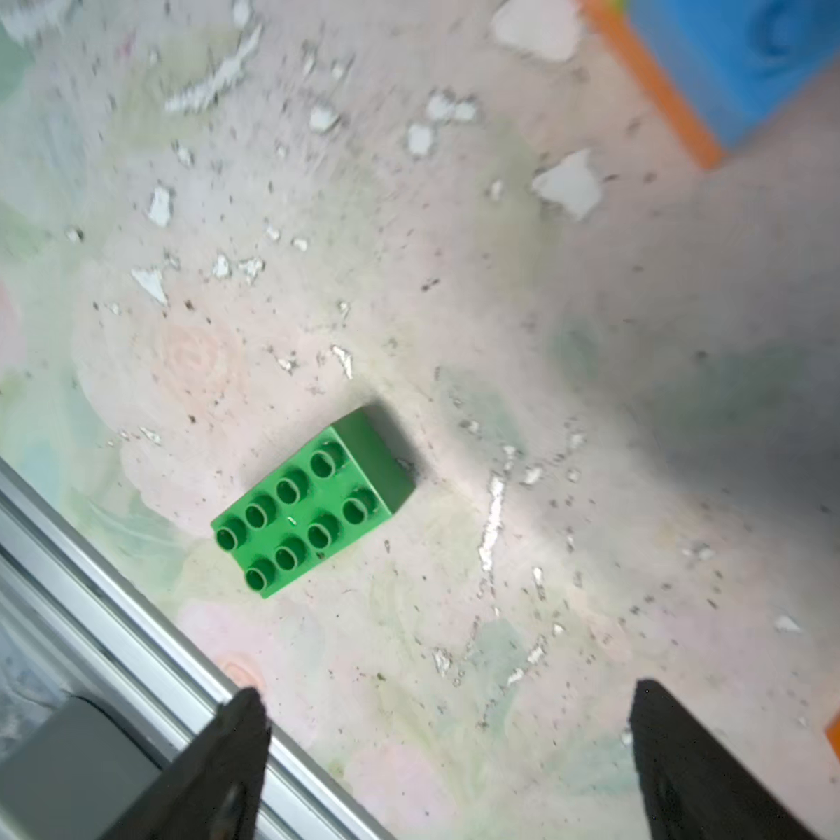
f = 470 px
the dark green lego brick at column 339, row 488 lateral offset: 3.1 centimetres to the left
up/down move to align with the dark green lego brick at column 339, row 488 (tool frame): 0.9 centimetres up
